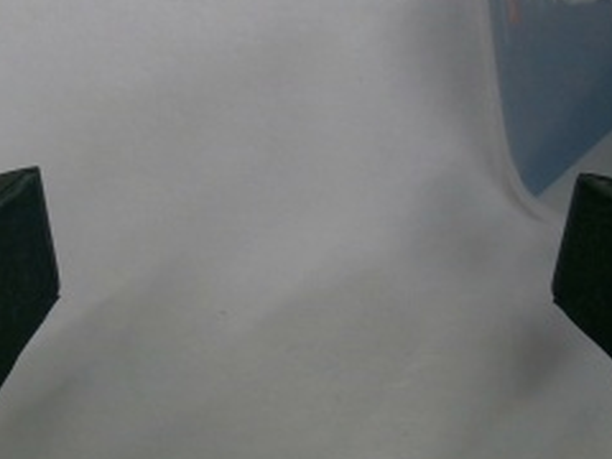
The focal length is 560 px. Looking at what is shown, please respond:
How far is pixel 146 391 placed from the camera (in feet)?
0.361

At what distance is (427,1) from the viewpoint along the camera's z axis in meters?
0.159

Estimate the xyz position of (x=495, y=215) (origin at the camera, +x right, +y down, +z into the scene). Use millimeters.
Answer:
(44, -3, 133)

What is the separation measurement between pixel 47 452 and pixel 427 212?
0.311 ft

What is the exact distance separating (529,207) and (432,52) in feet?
0.164

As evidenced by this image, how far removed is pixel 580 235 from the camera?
93mm

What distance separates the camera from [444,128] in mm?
142

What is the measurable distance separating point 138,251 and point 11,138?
0.044 meters

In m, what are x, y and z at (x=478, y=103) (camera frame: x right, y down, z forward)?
(0.045, -0.033, 0.147)

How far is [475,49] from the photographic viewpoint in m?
0.155

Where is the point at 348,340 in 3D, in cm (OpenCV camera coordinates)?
(0.9, 2.3, 11.8)

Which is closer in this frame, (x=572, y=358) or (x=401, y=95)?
(x=572, y=358)

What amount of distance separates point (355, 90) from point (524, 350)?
0.243 feet

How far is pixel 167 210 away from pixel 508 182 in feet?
0.270

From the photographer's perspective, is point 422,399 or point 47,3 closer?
point 422,399

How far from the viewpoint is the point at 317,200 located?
13.1cm

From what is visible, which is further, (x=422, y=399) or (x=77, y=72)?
(x=77, y=72)

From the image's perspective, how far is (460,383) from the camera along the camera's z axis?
4.59 inches

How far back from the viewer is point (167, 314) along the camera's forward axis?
11.7 cm

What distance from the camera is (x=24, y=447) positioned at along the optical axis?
104 millimetres

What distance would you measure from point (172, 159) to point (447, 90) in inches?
2.91
